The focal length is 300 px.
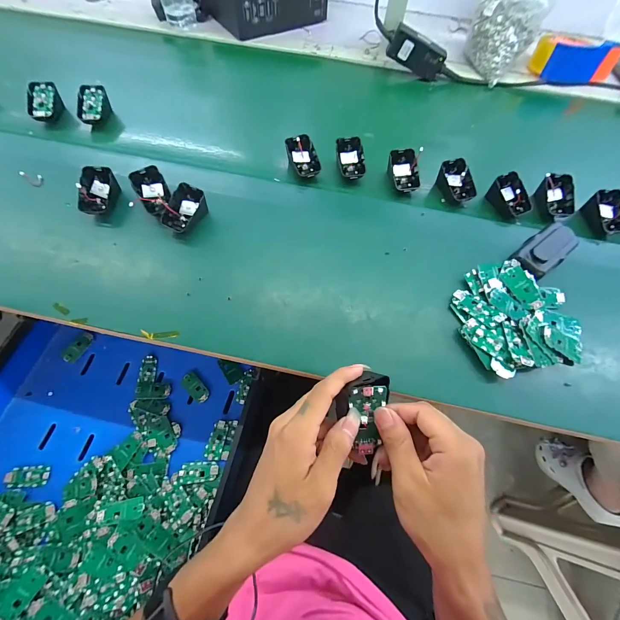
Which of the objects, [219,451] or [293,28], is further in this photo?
[293,28]

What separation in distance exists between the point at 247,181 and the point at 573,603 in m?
1.218

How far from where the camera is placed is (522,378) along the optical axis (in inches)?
15.03

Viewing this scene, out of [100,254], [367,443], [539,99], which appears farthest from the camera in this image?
[539,99]

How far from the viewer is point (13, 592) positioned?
1.360ft

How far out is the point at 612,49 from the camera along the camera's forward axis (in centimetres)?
61.0

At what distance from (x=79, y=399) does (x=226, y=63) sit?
33.65 inches

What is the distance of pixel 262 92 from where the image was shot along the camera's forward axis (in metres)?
0.825

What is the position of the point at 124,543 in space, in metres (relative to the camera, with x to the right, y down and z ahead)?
(-0.270, 0.341, 0.444)

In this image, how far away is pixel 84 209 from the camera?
44.4 centimetres

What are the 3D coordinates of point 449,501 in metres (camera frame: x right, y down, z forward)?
(0.096, 0.131, 0.209)

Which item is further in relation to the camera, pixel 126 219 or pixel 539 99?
pixel 539 99

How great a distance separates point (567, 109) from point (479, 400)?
2.616ft

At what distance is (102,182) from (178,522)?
20.87 inches

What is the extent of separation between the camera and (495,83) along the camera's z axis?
650 millimetres

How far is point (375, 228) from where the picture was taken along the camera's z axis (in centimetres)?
47.1

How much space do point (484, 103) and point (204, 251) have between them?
755mm

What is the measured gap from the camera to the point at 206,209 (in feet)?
1.500

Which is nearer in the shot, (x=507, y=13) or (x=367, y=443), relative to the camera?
(x=367, y=443)

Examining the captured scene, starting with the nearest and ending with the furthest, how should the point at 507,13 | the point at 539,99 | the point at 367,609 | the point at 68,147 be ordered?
1. the point at 367,609
2. the point at 68,147
3. the point at 507,13
4. the point at 539,99

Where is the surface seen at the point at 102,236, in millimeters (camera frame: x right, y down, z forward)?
(-307, -109, 449)

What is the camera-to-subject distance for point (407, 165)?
50.1 cm

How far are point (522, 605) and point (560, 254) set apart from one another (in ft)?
3.442
